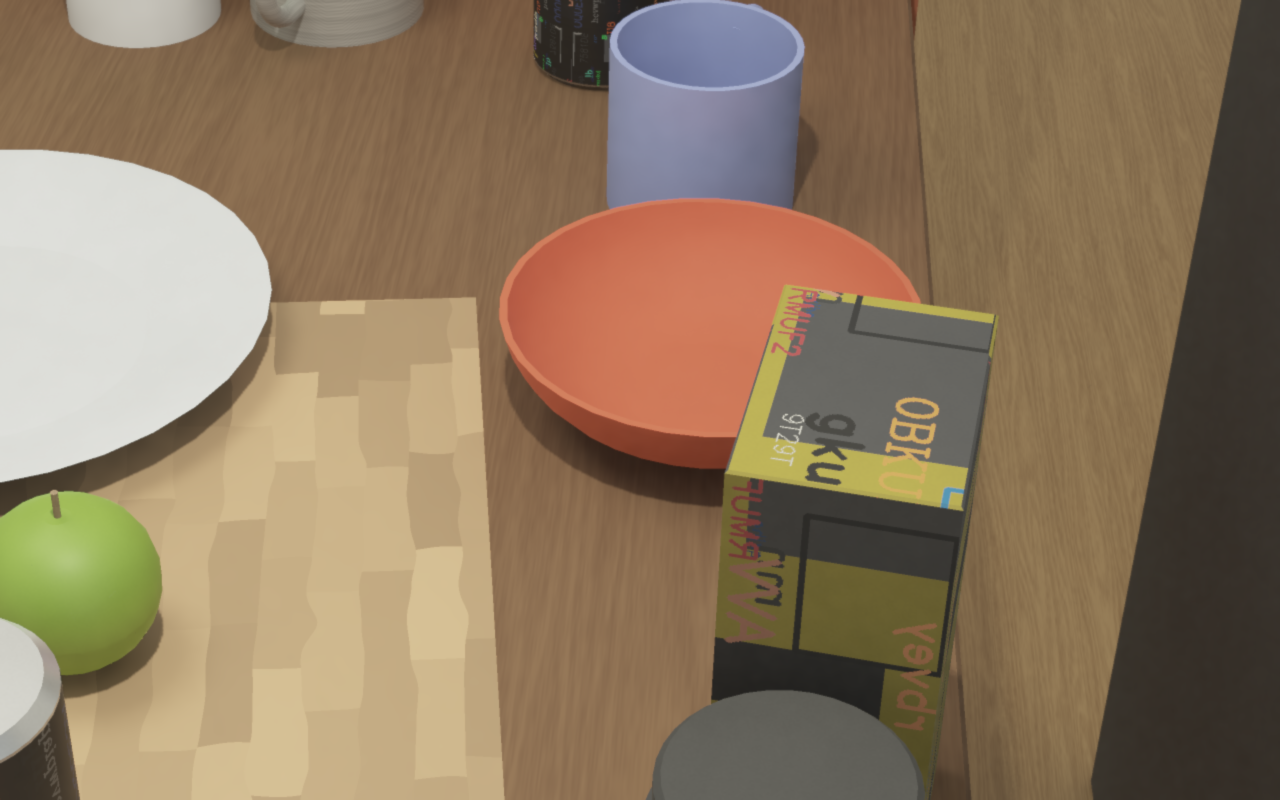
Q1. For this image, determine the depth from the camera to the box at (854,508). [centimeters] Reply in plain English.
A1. Depth: 62.4 centimetres.

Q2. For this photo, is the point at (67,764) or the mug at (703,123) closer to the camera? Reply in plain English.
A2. It's the point at (67,764).

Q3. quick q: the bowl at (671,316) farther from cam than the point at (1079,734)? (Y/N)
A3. N

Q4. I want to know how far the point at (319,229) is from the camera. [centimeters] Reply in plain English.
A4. Its depth is about 105.4 centimetres.

